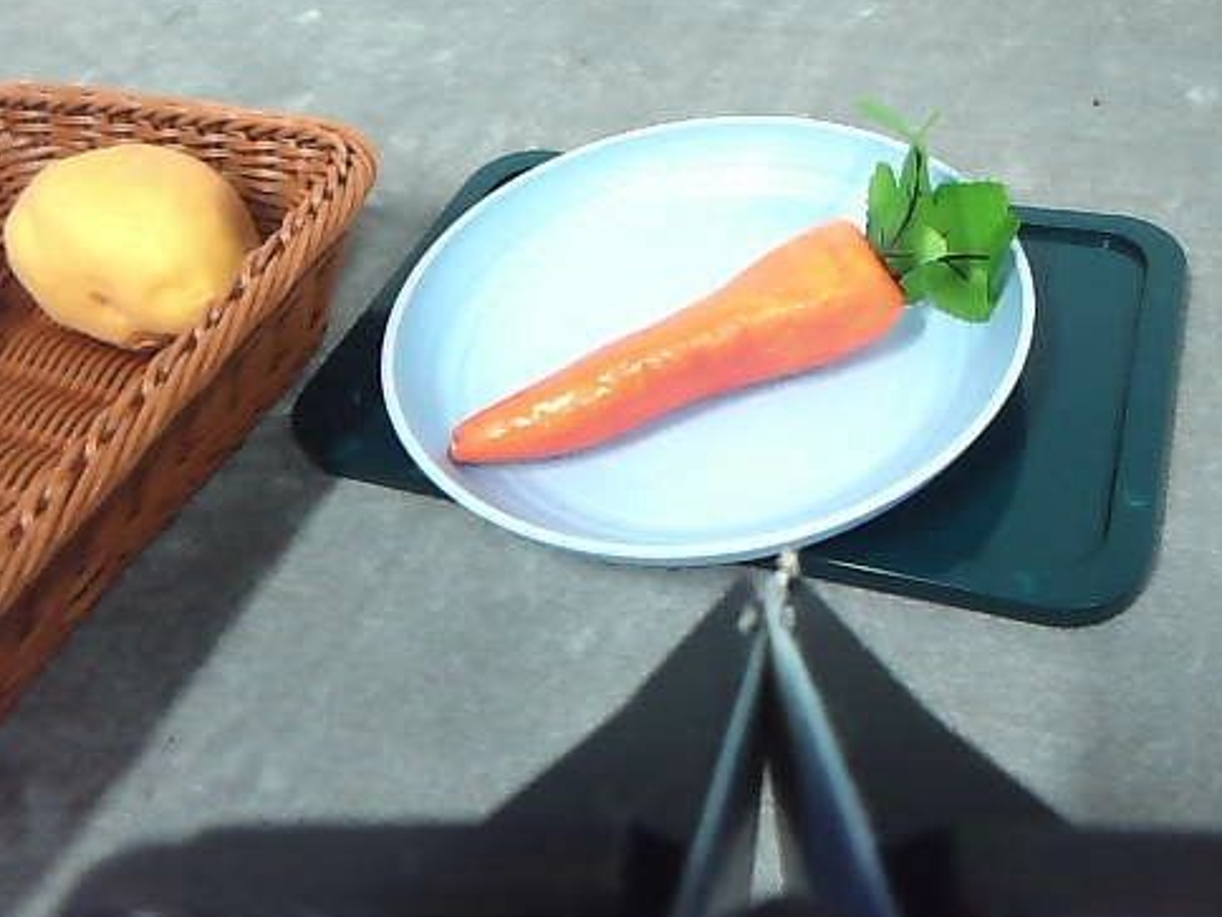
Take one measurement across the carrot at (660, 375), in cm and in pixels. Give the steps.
Real size ~ 12.9 cm
Opposite edges: (490, 461), (883, 264)
Apparent size = sqrt((883 - 490)**2 + (461 - 264)**2) = 440 px
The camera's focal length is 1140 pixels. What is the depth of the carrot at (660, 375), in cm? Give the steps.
Distance from the camera = focal length * real size / apparent size = 1140 * 12.9 / 440 = 33.4 cm
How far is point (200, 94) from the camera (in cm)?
53.6
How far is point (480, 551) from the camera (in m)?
0.334
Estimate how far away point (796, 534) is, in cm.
29.5
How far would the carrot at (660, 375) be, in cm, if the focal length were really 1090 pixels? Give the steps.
Distance from the camera = focal length * real size / apparent size = 1090 * 12.9 / 440 = 32.0 cm
